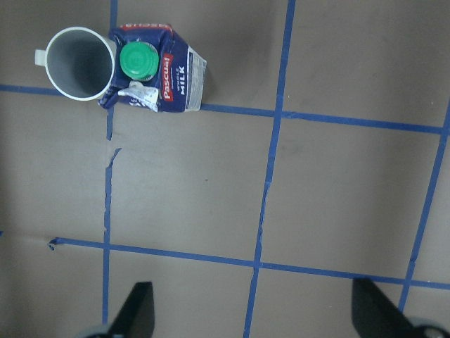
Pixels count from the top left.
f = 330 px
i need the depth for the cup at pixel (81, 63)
18 inches.

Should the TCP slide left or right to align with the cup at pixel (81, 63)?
Left.

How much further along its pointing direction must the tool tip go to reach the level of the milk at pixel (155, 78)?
5 inches.

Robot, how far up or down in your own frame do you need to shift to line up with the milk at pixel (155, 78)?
Up: 5 inches.

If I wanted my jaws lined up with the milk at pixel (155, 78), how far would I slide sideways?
Left: 3 inches.

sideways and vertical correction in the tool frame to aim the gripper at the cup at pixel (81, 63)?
Left: 8 inches, up: 7 inches.

